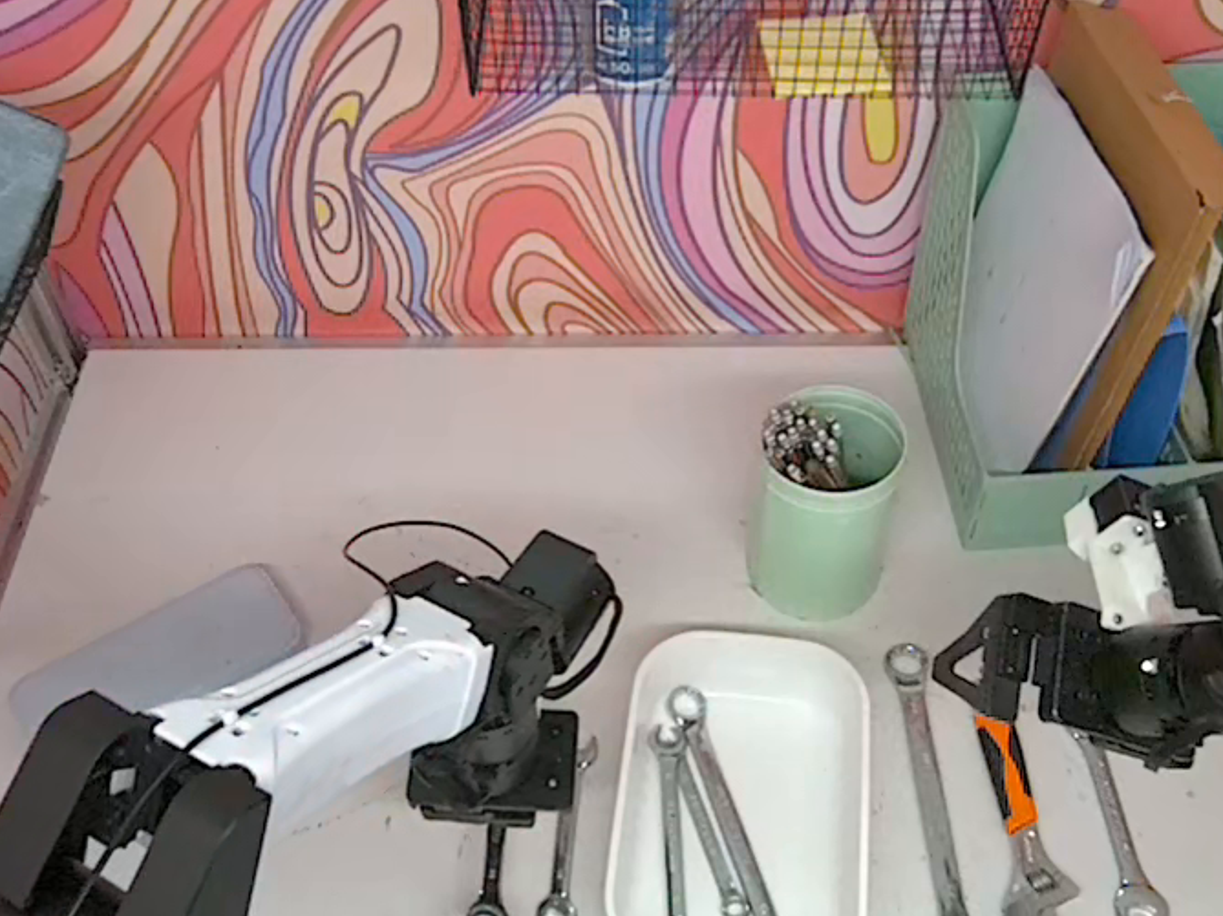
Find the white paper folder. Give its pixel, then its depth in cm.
(1061, 214), 97.4 cm
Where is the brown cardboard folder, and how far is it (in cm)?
(1174, 181), 85.9 cm
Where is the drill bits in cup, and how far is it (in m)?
(810, 448), 0.921 m
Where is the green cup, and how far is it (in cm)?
(819, 547), 98.4 cm
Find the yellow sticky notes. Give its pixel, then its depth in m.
(849, 55), 0.931 m
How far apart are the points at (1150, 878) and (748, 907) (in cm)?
27.6
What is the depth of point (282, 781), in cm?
51.3
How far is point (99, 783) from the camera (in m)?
0.519
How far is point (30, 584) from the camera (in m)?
1.093
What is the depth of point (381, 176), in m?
1.131
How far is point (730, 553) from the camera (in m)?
1.071
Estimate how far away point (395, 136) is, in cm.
110.3
